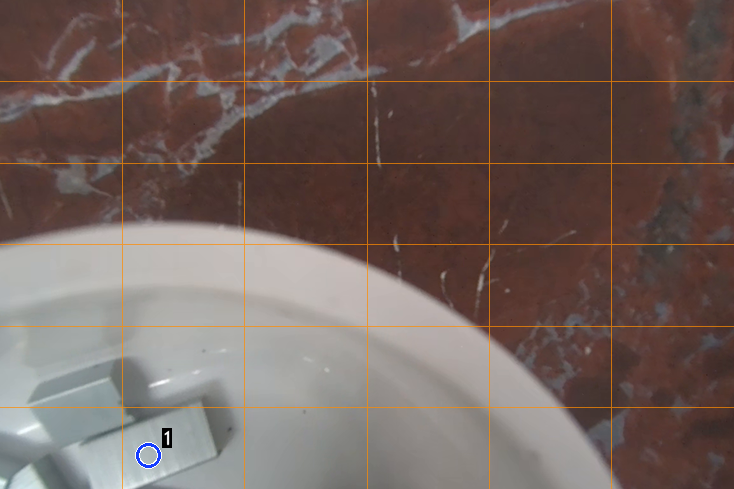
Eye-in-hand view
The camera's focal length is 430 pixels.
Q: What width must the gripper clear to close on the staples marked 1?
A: ~0.013 metres
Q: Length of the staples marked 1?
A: ~0.028 metres
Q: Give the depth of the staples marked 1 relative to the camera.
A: ~0.094 metres
